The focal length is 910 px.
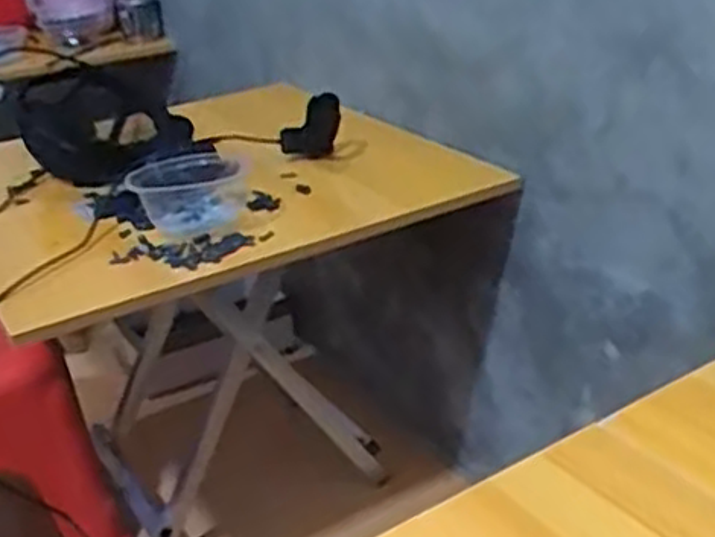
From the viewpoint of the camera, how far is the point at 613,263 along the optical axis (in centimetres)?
99.6

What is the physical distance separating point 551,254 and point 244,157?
39.4cm

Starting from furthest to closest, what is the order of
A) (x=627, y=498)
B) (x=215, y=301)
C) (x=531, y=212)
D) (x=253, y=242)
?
(x=215, y=301) > (x=531, y=212) > (x=253, y=242) > (x=627, y=498)

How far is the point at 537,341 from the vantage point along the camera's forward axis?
111.7cm

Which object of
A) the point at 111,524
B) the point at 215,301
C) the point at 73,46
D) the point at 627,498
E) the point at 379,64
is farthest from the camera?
the point at 73,46

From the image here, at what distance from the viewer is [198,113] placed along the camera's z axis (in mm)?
1373

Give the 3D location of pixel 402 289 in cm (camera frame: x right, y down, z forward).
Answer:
(7.7, 3.6, 156.0)

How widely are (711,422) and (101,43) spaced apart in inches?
69.49

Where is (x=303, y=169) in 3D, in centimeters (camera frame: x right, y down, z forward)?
(-6.9, -12.6, 115.7)

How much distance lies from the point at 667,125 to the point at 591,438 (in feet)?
1.300

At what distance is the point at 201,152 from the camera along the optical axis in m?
1.062

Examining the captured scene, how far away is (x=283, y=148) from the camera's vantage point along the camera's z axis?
46.02 inches

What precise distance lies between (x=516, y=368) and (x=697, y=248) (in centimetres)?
34.2

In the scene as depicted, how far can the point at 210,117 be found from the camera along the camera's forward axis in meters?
1.374

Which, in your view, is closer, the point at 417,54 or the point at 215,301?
the point at 417,54

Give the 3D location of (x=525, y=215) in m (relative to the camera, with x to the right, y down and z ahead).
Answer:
(0.208, -0.066, 1.119)

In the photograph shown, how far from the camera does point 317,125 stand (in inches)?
46.22

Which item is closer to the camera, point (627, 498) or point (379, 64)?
point (627, 498)

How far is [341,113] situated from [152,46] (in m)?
0.994

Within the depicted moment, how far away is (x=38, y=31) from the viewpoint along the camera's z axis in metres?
1.994

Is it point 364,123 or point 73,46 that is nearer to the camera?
point 364,123

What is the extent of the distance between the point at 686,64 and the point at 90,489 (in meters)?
0.892

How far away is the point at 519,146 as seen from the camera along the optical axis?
3.625 feet
